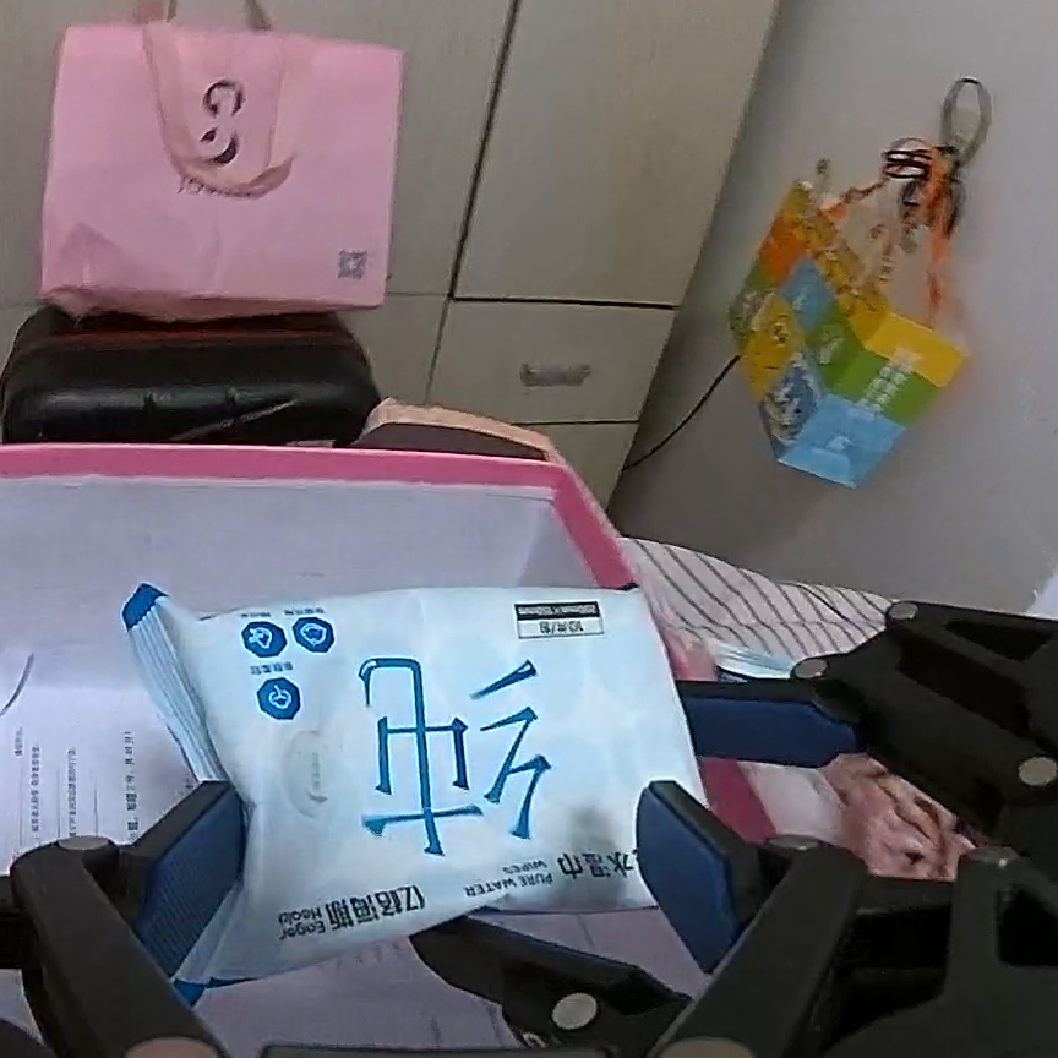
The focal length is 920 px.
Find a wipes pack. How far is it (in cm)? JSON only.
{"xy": [424, 735], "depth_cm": 16.2}
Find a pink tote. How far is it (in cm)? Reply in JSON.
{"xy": [228, 185], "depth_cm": 74.5}
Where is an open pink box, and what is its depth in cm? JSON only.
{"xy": [241, 467], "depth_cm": 28.0}
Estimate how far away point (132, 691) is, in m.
0.326
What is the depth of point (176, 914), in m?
0.114
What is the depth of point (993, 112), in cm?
68.1
